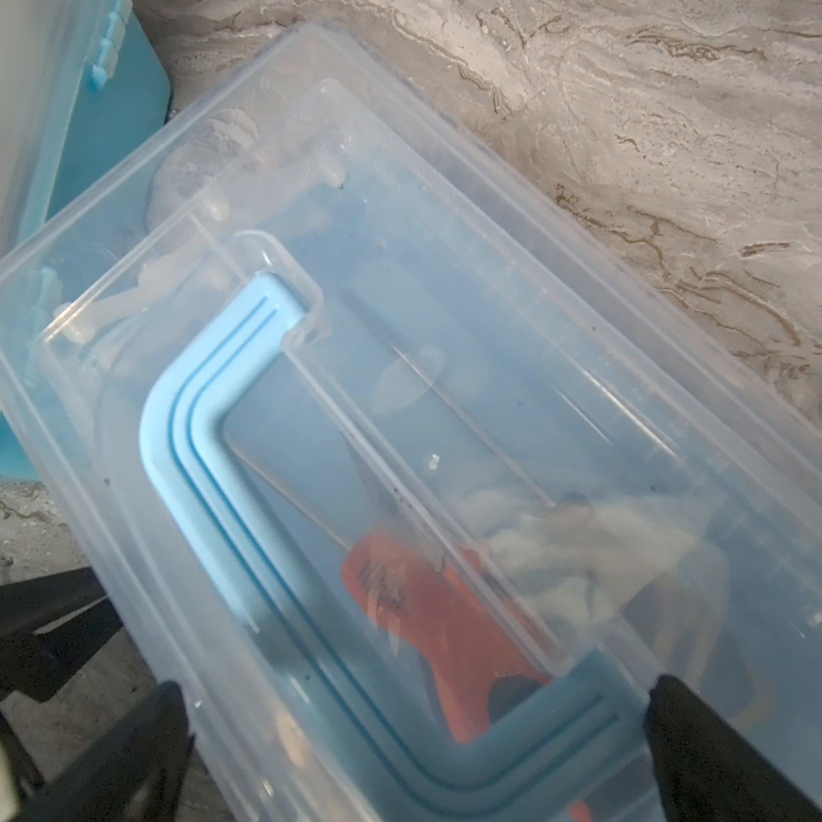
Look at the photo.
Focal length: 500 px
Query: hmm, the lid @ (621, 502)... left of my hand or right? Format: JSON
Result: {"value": "right"}
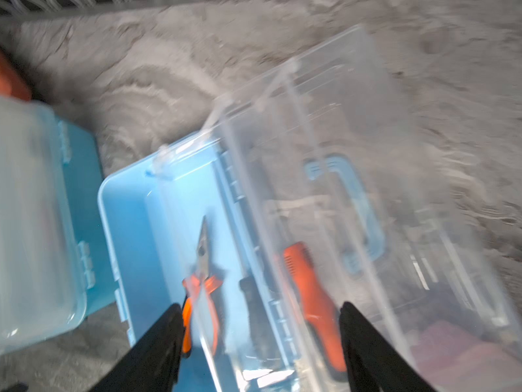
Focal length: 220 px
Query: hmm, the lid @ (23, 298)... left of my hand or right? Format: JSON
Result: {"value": "left"}
